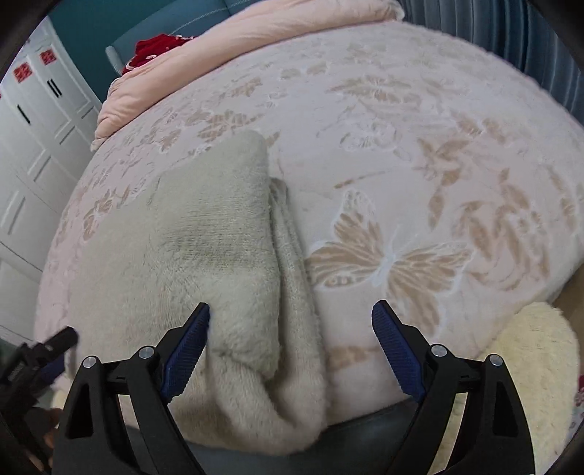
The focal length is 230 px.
larger camera distance the spot at pixel (385, 129) or the spot at pixel (458, 308) = The spot at pixel (385, 129)
larger camera distance the spot at pixel (192, 303) or the spot at pixel (263, 174) = The spot at pixel (263, 174)
larger camera distance the spot at pixel (272, 250) or the spot at pixel (314, 140) = The spot at pixel (314, 140)
